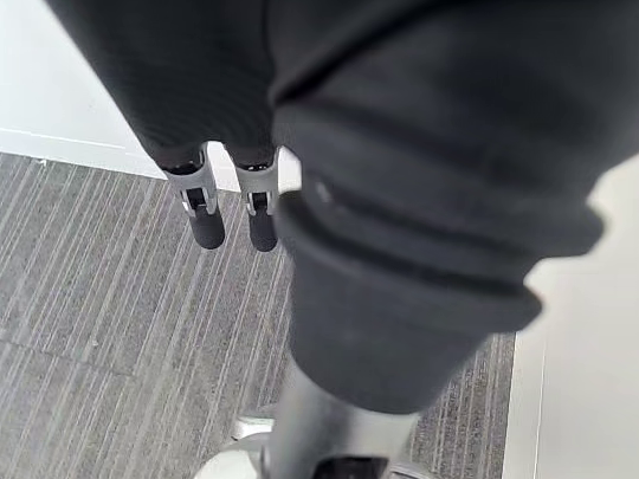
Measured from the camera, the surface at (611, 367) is 38.4 cm away.
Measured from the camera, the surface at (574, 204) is 6.6 cm away.
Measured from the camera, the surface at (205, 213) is 15.5 cm away.
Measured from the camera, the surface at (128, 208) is 65.6 cm away.
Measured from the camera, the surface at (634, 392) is 34.6 cm away.
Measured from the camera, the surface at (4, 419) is 52.7 cm away.
